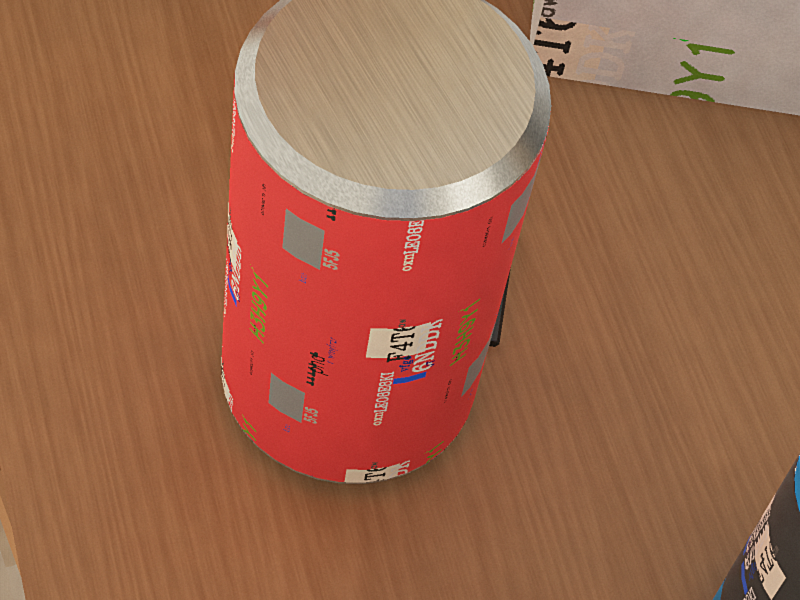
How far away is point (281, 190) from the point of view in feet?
1.218

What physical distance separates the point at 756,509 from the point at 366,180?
0.542 feet

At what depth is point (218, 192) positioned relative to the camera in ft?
1.671

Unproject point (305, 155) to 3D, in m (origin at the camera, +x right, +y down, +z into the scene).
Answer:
(-0.019, -0.029, 0.366)

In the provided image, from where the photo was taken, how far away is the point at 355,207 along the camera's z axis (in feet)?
1.195

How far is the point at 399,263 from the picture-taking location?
37.8 cm

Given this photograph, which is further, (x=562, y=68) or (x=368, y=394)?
(x=562, y=68)

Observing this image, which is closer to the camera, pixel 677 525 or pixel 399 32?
pixel 399 32

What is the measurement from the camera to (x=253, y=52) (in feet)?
1.247

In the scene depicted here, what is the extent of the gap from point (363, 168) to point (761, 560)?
5.05 inches

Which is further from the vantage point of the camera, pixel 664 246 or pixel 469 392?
pixel 664 246

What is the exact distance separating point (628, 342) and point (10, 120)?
18.2 centimetres

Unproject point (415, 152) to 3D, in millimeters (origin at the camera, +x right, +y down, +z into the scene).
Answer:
(3, -29, 369)

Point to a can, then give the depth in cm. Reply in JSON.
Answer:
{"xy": [373, 225], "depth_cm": 36.7}

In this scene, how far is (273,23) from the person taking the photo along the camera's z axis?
1.259 feet

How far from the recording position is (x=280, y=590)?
0.447 metres

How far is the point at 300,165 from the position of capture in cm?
36.6

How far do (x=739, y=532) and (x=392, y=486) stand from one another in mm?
89
